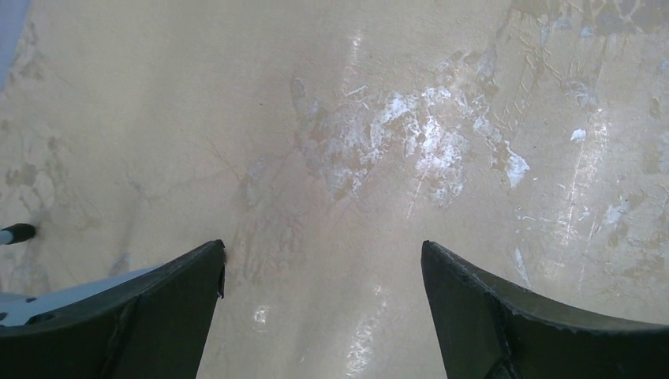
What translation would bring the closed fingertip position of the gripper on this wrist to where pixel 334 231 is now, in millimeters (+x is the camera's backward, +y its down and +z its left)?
(-132, 8, -3)

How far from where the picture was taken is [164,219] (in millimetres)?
324

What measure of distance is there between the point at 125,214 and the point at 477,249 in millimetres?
330

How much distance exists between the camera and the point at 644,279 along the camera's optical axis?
0.730ft

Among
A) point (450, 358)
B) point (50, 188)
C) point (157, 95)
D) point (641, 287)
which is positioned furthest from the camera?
point (50, 188)

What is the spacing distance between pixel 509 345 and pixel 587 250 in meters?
0.208

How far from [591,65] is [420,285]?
0.203 metres

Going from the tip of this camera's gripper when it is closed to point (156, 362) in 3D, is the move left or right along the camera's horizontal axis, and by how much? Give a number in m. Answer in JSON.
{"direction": "left", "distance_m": 0.042}

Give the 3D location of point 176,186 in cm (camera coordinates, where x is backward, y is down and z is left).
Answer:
(-32.4, -0.5, 15.7)

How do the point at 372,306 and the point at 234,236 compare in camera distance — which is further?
the point at 234,236

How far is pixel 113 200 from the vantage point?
34.2cm

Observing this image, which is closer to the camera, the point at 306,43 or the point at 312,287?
the point at 312,287

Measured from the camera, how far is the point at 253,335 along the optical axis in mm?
290

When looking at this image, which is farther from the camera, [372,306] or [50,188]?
[50,188]

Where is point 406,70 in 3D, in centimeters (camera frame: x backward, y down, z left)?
(-27.7, -10.0, -5.5)

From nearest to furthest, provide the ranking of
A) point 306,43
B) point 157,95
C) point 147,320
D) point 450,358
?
point 147,320 → point 450,358 → point 306,43 → point 157,95

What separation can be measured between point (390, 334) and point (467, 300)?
0.183m

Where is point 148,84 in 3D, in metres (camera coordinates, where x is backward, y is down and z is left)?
(-0.344, -0.111, 0.196)

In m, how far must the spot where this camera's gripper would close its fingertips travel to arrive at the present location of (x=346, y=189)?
0.136

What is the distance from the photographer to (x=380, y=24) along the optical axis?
0.286m

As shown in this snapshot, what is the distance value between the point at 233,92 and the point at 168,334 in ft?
0.862

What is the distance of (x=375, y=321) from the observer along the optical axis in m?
0.265

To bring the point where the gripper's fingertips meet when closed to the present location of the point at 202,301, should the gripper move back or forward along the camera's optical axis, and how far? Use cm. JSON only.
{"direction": "back", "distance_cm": 2.6}

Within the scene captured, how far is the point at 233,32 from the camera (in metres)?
0.323

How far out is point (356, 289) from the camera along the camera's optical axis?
27.1 centimetres

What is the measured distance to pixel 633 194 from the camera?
229 mm

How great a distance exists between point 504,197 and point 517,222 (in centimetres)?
2.0
